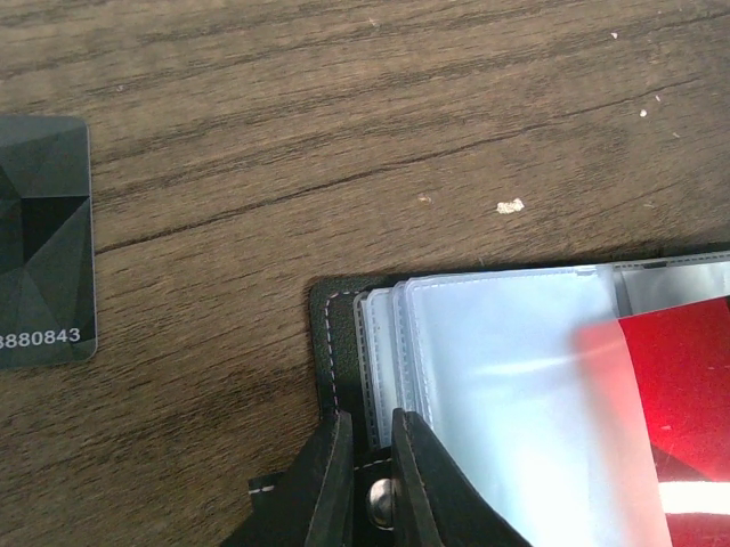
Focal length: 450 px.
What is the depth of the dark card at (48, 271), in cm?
9.7
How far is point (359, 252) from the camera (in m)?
0.111
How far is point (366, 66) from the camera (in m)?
0.119
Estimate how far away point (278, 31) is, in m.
0.114
